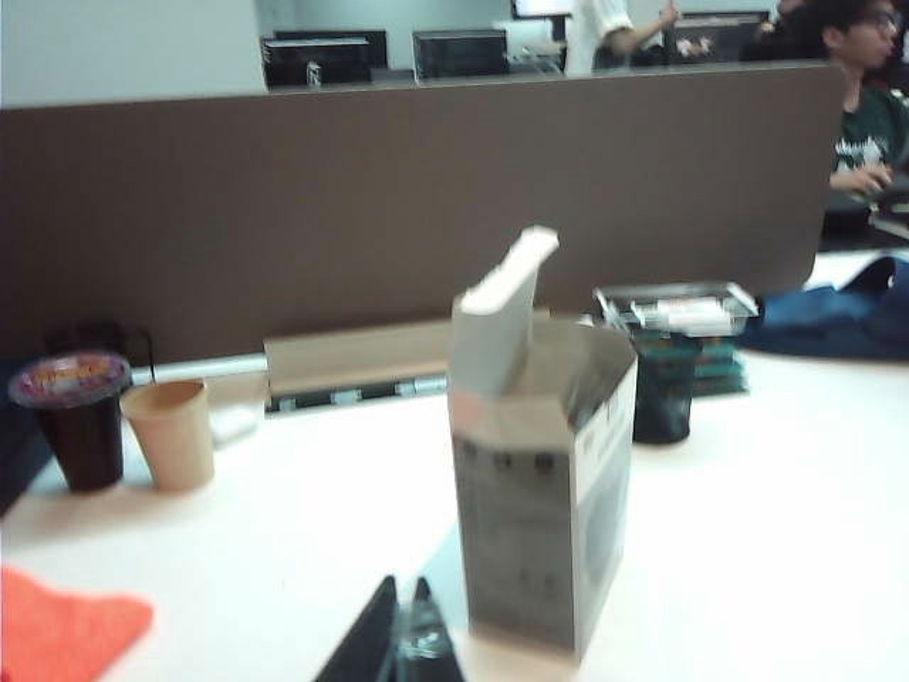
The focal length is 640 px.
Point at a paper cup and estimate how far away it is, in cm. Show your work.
Pixel: (165, 412)
Edge pixels: (162, 384), (172, 488)
Apparent span = √((172 - 162)² + (488 - 384)²) = 104 px
True span ≈ 9.9 cm
Depth = focal length × true span / apparent span = 640 × 9.9 / 104 = 60.9 cm
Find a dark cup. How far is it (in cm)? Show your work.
Pixel: (71, 391)
Edge pixels: (68, 354), (68, 486)
Apparent span = 486 - 354 = 132 px
True span ≈ 12.4 cm
Depth = focal length × true span / apparent span = 640 × 12.4 / 132 = 60.1 cm
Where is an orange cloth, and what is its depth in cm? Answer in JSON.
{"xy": [61, 638], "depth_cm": 43.5}
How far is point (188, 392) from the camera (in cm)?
62.1
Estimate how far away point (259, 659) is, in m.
0.431
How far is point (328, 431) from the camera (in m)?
0.702
